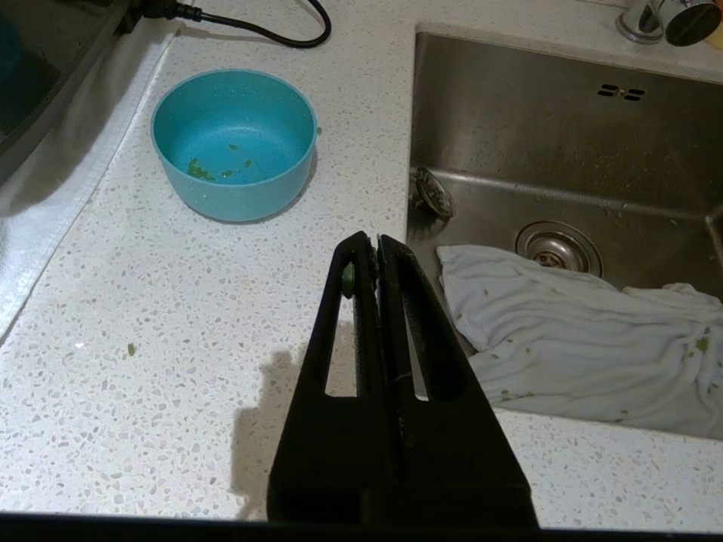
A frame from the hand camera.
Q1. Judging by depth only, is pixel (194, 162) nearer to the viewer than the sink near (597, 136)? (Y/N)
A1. Y

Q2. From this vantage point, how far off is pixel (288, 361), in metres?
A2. roughly 0.286 metres

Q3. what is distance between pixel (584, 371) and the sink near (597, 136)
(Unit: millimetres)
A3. roughly 253 millimetres

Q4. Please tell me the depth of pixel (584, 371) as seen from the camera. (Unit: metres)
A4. roughly 0.435 metres

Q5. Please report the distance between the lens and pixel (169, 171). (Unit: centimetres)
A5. roughly 29.2 centimetres

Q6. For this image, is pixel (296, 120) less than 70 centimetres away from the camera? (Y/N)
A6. Y

